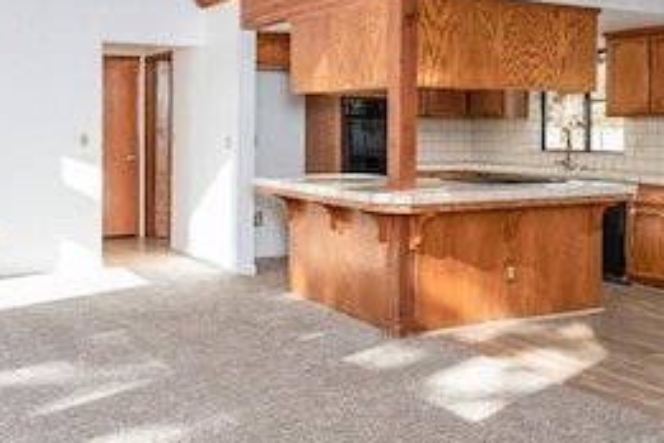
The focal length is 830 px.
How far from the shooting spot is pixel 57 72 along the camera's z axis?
21.3ft

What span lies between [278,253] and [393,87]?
3.17 meters

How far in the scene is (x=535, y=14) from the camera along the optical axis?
210 inches

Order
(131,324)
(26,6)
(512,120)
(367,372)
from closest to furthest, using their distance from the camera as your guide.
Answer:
(367,372) → (131,324) → (26,6) → (512,120)

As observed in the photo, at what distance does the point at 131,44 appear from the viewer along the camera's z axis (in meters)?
6.94

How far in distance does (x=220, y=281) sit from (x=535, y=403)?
3159 mm

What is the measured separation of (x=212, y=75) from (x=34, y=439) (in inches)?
169

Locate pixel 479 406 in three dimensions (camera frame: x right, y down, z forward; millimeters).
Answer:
(618, 773, 3682)

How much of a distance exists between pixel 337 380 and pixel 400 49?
6.38ft

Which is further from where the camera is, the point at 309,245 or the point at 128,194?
the point at 128,194

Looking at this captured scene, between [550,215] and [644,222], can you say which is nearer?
[550,215]

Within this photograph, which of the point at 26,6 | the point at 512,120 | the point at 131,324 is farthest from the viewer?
the point at 512,120

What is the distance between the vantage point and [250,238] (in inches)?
267

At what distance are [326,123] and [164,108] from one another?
194cm

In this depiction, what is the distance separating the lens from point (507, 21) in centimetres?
523

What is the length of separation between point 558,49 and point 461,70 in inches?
32.3

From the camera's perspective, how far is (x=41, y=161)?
6543mm

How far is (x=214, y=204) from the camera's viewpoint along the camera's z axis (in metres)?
7.01

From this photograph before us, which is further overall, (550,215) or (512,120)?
(512,120)

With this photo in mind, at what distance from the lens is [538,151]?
7903mm

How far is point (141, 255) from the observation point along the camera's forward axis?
7538mm

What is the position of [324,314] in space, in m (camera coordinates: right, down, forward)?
(-0.06, 0.57, 5.35)

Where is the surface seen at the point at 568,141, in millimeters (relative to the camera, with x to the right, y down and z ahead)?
(2106, -740, 7600)
